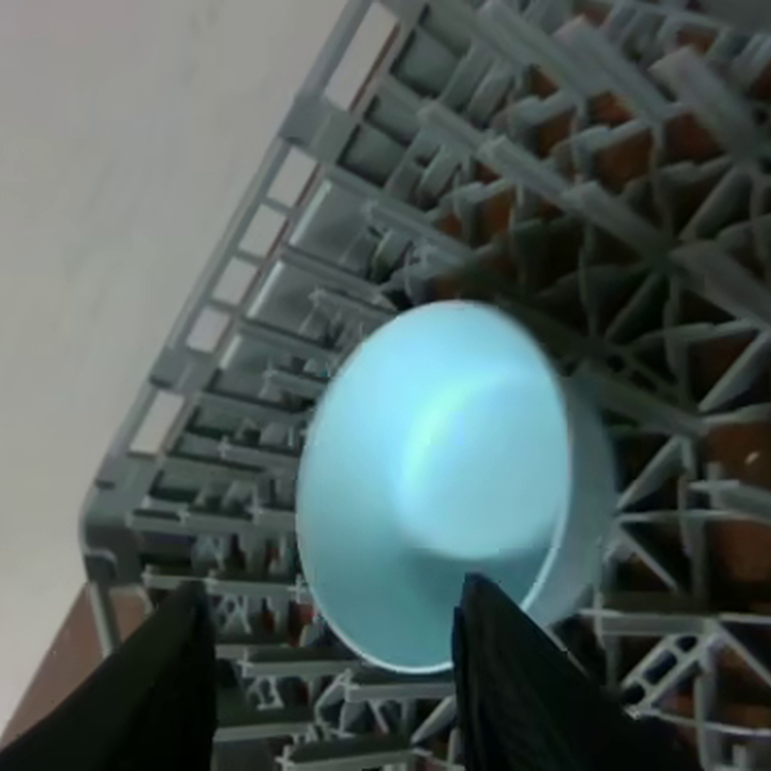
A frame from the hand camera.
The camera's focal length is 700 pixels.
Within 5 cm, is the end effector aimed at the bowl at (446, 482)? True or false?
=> false
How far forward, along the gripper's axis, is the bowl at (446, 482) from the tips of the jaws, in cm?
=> Roughly 16.0 cm ahead of the tips.
